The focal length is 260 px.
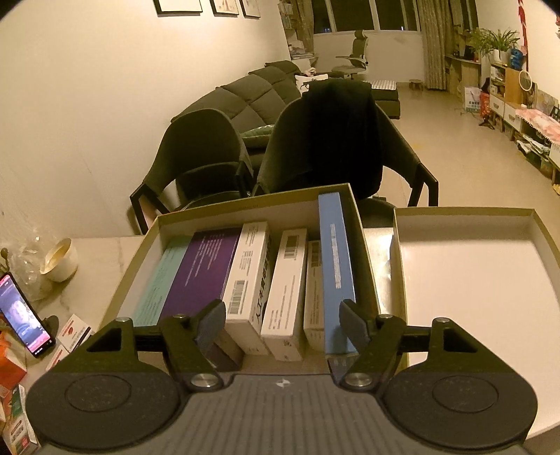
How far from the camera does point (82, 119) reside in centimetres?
66.3

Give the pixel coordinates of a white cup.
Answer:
[61, 259]

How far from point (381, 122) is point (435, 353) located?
31.05 inches

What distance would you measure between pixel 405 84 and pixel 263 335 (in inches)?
180.63

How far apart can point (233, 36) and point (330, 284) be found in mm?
2367

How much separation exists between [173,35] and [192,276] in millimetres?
1528

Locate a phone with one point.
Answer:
(25, 315)

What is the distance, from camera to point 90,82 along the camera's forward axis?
651mm

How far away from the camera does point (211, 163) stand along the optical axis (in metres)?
1.102

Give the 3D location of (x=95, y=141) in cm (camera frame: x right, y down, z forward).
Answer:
(-70.3, -38.1, 74.2)

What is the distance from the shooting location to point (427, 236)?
0.318m

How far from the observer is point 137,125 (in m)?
0.941

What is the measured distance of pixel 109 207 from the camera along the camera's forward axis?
0.849 m

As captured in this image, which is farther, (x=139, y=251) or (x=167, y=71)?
(x=167, y=71)

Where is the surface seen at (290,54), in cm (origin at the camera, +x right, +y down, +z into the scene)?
(10.8, -264.0, 297.8)

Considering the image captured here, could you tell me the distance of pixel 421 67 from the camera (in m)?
3.072

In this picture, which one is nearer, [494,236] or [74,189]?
[494,236]

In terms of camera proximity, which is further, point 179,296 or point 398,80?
point 398,80

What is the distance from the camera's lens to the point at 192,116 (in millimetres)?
932
